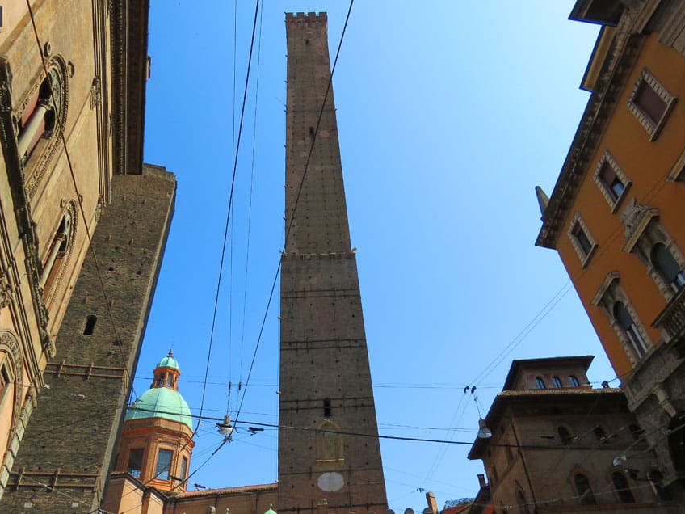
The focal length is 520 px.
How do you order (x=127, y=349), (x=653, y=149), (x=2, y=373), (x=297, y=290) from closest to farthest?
(x=2, y=373) → (x=653, y=149) → (x=127, y=349) → (x=297, y=290)

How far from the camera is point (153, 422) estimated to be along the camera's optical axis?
107ft

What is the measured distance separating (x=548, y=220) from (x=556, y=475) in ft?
26.0

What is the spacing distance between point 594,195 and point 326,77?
26610 mm

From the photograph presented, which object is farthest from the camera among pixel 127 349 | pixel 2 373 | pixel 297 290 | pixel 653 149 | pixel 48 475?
pixel 297 290

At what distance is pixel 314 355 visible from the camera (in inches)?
886

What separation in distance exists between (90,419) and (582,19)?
18.9m

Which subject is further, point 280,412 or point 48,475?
point 280,412

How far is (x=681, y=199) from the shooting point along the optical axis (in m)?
9.79

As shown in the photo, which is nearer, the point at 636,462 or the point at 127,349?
the point at 636,462

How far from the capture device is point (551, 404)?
1779cm

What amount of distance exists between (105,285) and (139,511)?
1251 cm

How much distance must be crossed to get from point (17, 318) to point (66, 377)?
1172 cm

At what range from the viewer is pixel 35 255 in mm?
8621

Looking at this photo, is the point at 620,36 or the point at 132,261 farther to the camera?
the point at 132,261

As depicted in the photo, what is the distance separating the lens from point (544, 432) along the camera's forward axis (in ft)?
56.8

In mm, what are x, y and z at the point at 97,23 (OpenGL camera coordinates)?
(-4913, 4683, -10266)

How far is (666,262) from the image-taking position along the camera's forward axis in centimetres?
1035

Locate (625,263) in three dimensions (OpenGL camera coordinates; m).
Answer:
(6.26, -0.13, -11.54)

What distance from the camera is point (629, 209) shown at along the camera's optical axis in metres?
11.2

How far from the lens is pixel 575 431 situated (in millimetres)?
17346

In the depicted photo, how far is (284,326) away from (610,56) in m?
16.5

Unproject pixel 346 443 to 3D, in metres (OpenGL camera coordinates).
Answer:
(0.13, -7.15, -19.83)
